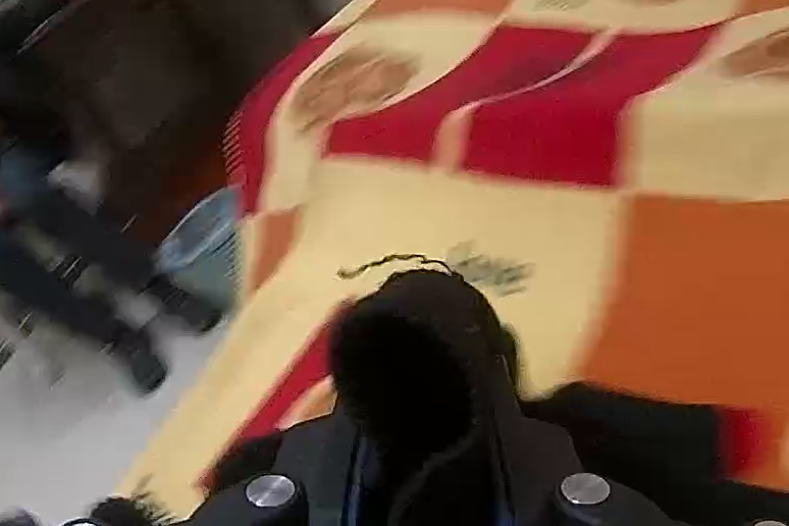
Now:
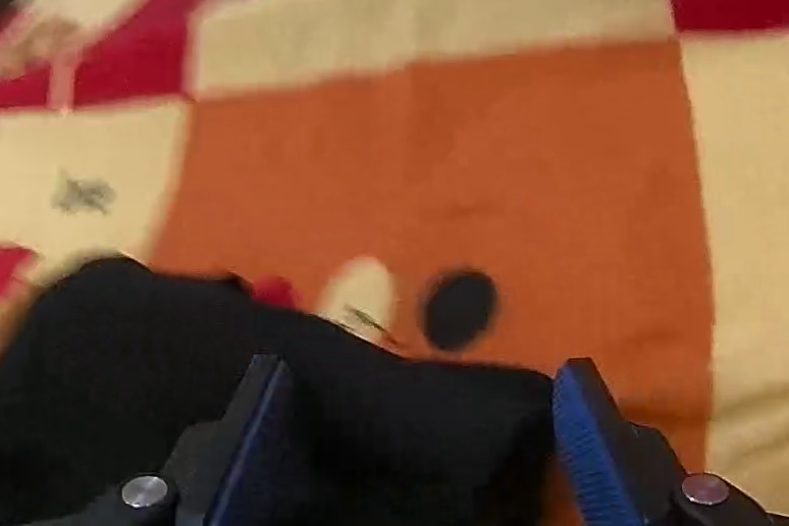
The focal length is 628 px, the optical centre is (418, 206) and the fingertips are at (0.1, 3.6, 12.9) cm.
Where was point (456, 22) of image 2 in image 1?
out of view
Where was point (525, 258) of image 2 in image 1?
out of view
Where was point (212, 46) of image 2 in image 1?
[656, 148]
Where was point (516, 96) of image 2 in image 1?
out of view
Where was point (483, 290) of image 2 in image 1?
out of view
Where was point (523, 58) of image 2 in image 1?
out of view
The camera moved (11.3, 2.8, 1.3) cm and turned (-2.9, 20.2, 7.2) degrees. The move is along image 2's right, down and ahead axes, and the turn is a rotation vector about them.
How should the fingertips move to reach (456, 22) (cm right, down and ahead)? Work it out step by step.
In image 1: out of view, so can't triangulate
Depth ≈ 26.9 cm
Right of the camera ≈ 1.7 cm
Down from the camera ≈ -8.1 cm
From the fingertips = (right, down, depth) − fingertips = (1.7, -8.1, 26.9) − (0.1, 3.6, 12.9) = (1.6, -11.7, 14.0) cm
Between the fingers? no
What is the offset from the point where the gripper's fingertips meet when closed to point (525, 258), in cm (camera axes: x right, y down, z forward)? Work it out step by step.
In image 1: out of view, so can't triangulate
Depth ≈ 21.6 cm
Right of the camera = (x − centre x) × depth / focal length = (525 − 418) × 21.6 / 628 = 3.7 cm
Down from the camera = (y − centre y) × depth / focal length = (258 − 206) × 21.6 / 628 = 1.8 cm
From the fingertips = (right, down, depth) − fingertips = (3.7, 1.8, 21.6) − (0.1, 3.6, 12.9) = (3.6, -1.8, 8.7) cm
Between the fingers? no
